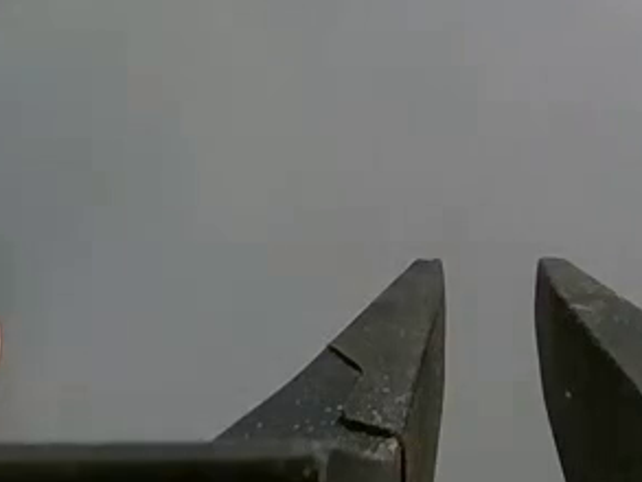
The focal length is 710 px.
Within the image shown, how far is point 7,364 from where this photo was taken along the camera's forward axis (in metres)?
0.354

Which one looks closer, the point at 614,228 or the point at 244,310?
the point at 614,228

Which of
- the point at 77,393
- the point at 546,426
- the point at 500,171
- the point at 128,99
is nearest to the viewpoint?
the point at 546,426

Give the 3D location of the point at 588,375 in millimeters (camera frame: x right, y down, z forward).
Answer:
(30, 15, 76)

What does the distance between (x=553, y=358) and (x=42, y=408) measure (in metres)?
0.284

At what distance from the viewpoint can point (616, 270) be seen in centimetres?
21.4

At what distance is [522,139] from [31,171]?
0.926ft

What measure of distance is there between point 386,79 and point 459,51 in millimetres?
34

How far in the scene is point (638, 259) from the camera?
21.2 centimetres

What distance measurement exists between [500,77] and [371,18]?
8.1 centimetres

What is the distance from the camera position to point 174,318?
1.014 ft

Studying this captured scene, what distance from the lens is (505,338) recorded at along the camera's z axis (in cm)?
22.6

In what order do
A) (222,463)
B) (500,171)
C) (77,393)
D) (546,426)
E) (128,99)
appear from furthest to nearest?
(128,99) → (77,393) → (500,171) → (546,426) → (222,463)

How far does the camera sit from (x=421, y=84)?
0.947ft

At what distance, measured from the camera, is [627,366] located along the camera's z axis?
66mm

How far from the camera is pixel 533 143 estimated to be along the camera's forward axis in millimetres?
249

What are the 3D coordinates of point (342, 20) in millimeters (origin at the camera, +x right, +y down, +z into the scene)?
(11, -105, 333)

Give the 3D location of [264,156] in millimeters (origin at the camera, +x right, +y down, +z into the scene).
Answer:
(-24, -38, 321)

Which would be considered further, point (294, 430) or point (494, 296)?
point (494, 296)

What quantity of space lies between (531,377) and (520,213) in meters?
0.057

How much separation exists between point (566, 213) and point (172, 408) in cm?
16.6

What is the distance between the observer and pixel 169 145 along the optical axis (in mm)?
360
